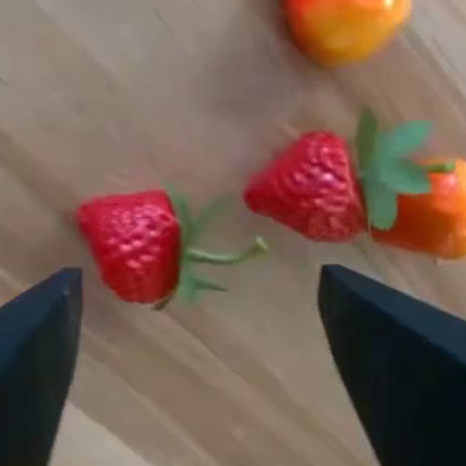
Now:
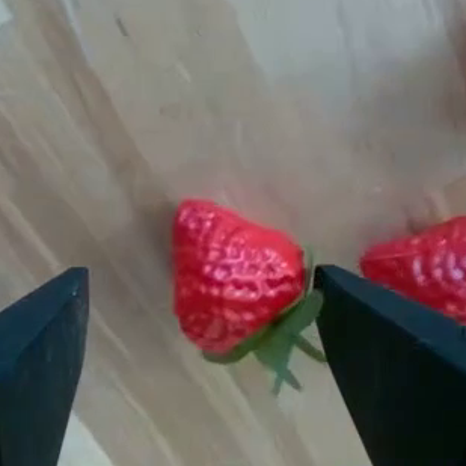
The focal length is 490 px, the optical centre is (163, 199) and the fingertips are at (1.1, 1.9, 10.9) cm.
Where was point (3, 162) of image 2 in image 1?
out of view
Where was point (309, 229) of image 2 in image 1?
[197, 180]
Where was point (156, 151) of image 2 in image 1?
[54, 162]
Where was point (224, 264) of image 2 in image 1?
[116, 232]
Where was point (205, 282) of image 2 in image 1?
[107, 251]
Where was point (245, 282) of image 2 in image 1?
[131, 237]
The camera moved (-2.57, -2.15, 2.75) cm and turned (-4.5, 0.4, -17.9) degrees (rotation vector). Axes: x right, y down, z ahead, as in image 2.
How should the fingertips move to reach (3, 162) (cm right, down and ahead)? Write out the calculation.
Match in image 1: out of view, so can't triangulate
Depth by eye ~ 11.8 cm
Right of the camera = (x - centre x) * depth / focal length = (3 - 163) * 11.8 / 490 = -3.9 cm
Down from the camera = (y - centre y) * depth / focal length = (162 - 199) * 11.8 / 490 = -0.9 cm
From the fingertips = (right, down, depth) - fingertips = (-3.9, -0.9, 11.8) - (1.1, 1.9, 10.9) = (-5.0, -2.8, 0.9) cm
Would the fingertips close on that exact spot? no
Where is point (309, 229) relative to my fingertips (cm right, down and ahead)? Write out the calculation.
Match in image 1: (197, 180)
Lens distortion: small
With the camera's turn undone = (197, 180) rotated by (4.5, -0.4, 17.9) degrees = (204, 153)
Shift in x = 204 - 309 = -105 px
Pixels from centre = 204 - 163 = 41 px
Depth = (focal length * move right - pixels from centre * move ahead) / shift = (490 * (-2.57) - 41 * 2.75) / (-105) = (-1259.3 - 112.75) / (-105) = -1372.05 / (-105) = 13.1 cm
Right of the camera = (x - centre x) * depth / focal length = (309 - 163) * 13.1 / 490 = 3.9 cm
Down from the camera = (y - centre y) * depth / focal length = (229 - 199) * 13.1 / 490 = 0.8 cm
From the fingertips = (right, down, depth) - fingertips = (3.9, 0.8, 13.1) - (1.1, 1.9, 10.9) = (2.8, -1.1, 2.2) cm
Would the fingertips close on that exact spot? no
